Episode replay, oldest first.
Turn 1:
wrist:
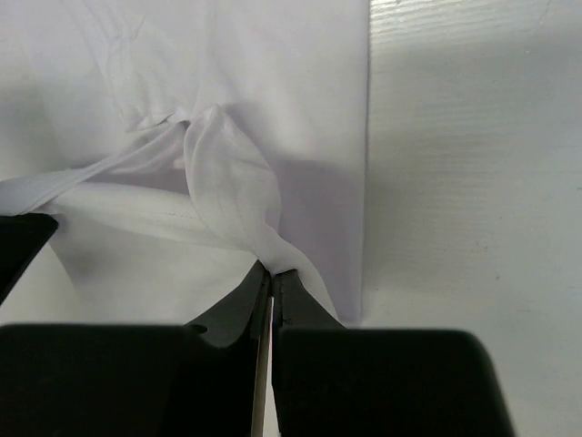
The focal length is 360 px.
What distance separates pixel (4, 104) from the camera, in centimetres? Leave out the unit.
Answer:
26.2
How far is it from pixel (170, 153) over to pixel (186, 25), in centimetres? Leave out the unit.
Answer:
7.6
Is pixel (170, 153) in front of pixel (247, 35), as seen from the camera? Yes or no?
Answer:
No.
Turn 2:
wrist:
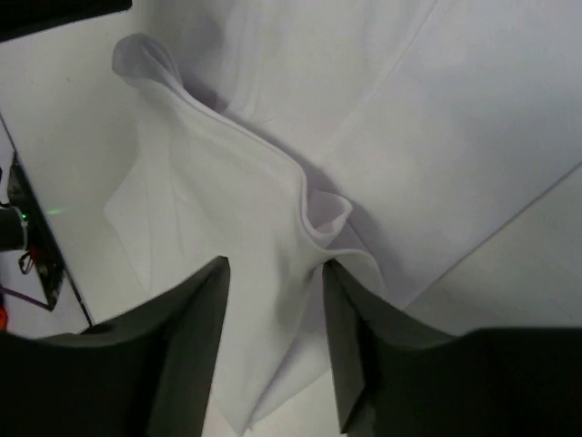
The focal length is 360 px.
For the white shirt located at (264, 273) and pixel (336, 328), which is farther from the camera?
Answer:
white shirt located at (264, 273)
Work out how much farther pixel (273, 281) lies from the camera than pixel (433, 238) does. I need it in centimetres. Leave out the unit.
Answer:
5.2
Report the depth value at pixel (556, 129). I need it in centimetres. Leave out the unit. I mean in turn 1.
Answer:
17.7
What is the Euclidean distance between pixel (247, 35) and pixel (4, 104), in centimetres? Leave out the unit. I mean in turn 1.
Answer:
20.1
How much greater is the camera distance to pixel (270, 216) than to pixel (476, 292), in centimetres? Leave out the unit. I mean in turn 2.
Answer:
4.8
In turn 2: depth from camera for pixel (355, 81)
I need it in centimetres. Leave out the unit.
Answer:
17.6
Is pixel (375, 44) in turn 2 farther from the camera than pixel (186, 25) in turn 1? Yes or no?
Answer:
No.
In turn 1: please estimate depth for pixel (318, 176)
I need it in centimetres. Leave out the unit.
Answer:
22.2
